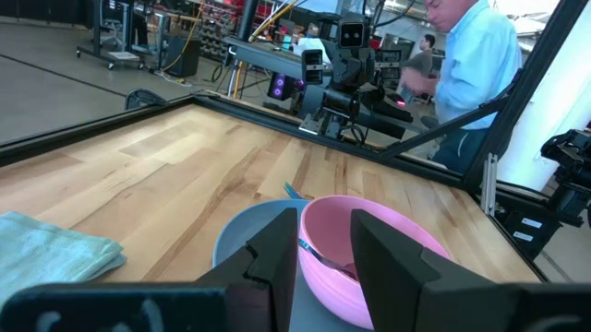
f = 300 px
Straight-line range from the fingertips to the blue plate near [312, 318]: 21.4 centimetres.
The tool-frame vertical offset from the gripper line to the pink bowl near [325, 233] comes out to 12.6 centimetres down.
Measured along the approach axis, the fingertips are short of the pink bowl near [325, 233] by 19.3 centimetres.
